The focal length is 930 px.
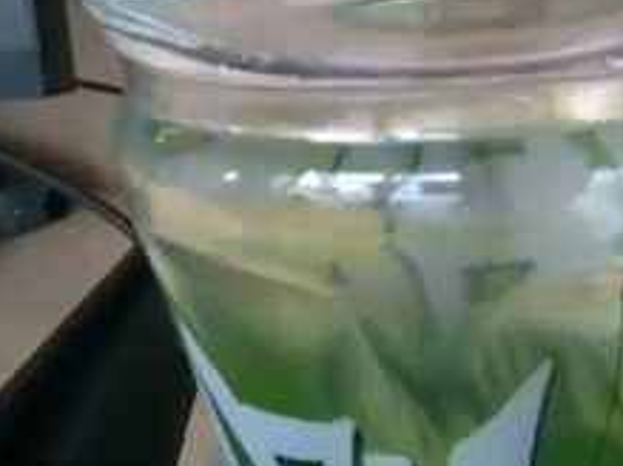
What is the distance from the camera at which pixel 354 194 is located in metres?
0.063

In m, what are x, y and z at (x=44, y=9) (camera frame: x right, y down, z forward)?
(-0.077, -0.067, 0.311)

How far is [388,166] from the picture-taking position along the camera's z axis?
0.061 metres

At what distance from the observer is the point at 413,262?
0.062 m

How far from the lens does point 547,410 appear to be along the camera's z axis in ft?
0.215

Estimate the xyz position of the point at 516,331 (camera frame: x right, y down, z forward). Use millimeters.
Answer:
(14, 7, 62)

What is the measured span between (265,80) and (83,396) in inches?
1.74

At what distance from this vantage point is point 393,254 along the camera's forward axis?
0.063 meters

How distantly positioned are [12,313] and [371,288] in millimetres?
373

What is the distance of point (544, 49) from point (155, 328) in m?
0.063

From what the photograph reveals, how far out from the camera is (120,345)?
0.331 feet

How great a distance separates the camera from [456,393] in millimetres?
66

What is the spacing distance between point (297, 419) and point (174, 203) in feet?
0.062

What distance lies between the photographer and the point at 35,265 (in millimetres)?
456

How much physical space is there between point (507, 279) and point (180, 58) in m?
0.027

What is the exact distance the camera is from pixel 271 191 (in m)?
0.067

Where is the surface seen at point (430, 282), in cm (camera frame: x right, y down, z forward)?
(0.8, 0.3, 6.3)
